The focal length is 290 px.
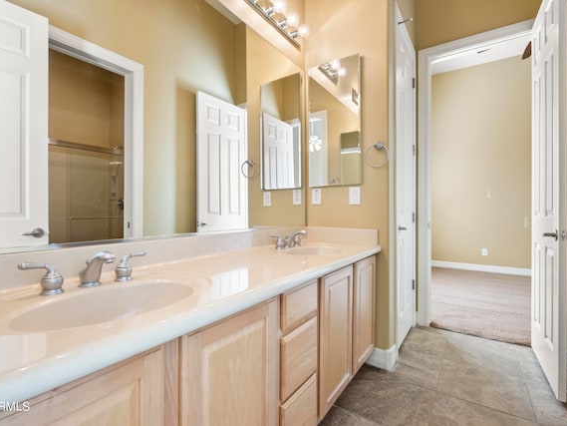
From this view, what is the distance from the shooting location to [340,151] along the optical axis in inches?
82.1

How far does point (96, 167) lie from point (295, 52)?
5.65 feet

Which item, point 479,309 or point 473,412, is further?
point 479,309

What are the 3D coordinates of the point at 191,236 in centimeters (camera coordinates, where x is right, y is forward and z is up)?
(-42, 134, -11)

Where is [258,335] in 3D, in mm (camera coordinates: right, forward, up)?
(-78, 917, -383)

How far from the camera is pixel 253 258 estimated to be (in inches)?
56.2

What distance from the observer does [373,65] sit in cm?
194

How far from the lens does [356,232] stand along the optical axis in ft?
6.55

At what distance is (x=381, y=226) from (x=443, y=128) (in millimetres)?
3859

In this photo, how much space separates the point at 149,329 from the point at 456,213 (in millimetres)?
5265

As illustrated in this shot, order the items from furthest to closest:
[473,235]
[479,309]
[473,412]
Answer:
[473,235]
[479,309]
[473,412]

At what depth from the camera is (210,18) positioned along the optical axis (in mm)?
1465

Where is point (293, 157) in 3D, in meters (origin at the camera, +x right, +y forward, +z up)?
(0.07, 2.20, 0.42)

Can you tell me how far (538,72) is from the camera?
1.94 m

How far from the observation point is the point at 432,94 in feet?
16.2

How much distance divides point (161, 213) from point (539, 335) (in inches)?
92.8

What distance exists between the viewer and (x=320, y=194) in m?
2.19

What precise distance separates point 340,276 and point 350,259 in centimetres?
10

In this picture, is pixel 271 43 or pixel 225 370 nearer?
pixel 225 370

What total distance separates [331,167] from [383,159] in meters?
0.37

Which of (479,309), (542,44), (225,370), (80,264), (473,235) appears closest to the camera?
(225,370)

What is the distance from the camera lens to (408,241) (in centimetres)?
233
